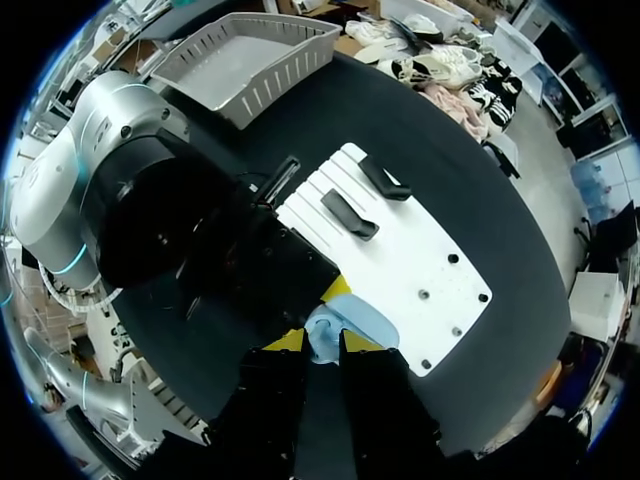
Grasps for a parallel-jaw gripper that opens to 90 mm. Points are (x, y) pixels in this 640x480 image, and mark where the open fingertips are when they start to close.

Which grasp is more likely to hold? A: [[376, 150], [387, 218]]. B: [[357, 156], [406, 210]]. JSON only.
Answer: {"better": "B", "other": "slips"}

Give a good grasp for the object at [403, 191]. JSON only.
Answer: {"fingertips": [[369, 194], [392, 172]]}

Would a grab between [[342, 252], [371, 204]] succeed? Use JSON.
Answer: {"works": true}

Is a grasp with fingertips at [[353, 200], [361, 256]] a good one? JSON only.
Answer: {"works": false, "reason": "slips"}

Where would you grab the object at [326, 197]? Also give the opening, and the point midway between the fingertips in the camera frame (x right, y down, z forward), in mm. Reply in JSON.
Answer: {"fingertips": [[334, 231], [360, 205]], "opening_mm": 43, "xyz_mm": [26, -37, 237]}

